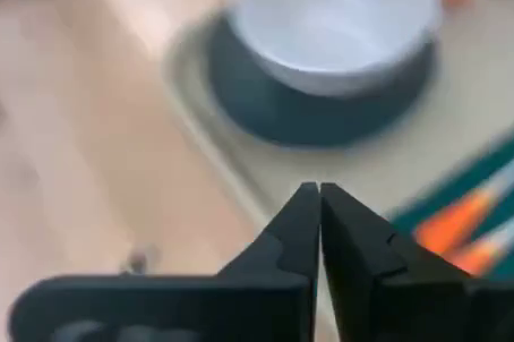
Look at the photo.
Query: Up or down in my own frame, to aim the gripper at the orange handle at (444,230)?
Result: It's down in the gripper's frame.
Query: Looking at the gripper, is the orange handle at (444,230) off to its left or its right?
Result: Right, no doubt.
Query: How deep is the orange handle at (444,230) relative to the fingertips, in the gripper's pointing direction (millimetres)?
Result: Approximately 116 mm.
